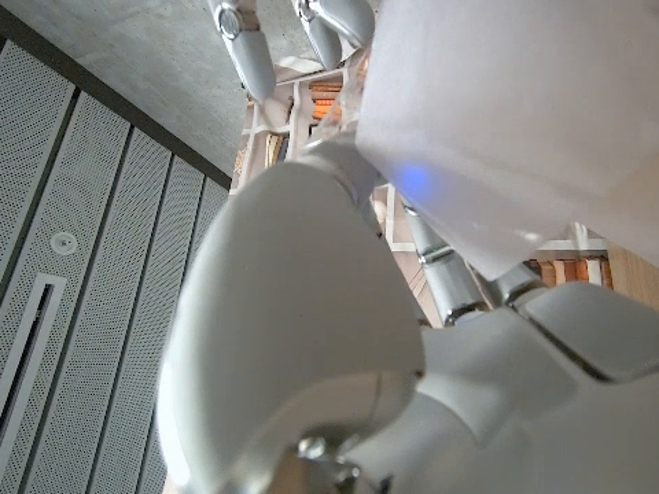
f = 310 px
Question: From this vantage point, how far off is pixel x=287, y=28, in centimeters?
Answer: Approx. 98.5 centimeters

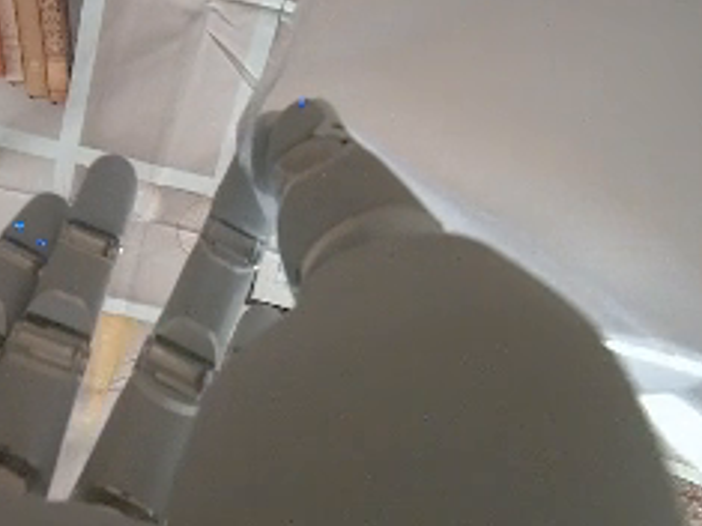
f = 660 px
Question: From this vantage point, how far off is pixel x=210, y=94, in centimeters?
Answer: Approx. 61.7 centimeters

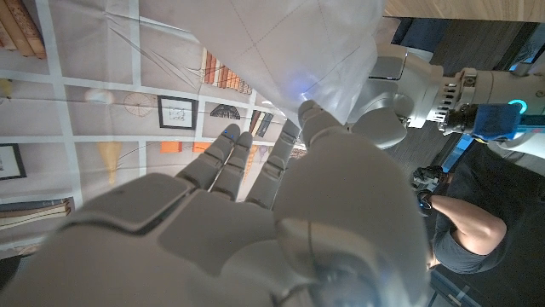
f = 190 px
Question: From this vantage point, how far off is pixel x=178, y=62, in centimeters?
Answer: Approx. 54.5 centimeters

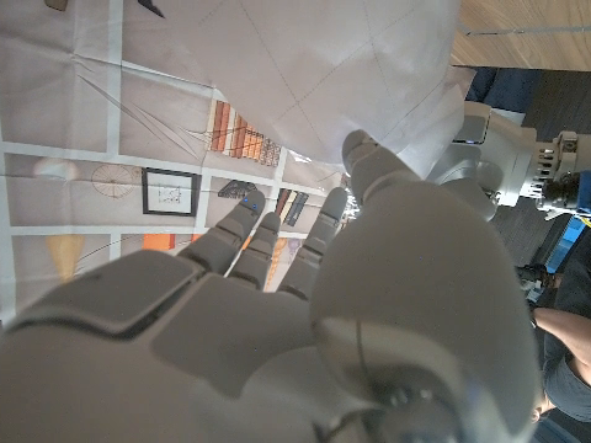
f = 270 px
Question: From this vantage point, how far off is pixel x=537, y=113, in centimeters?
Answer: Approx. 108.6 centimeters

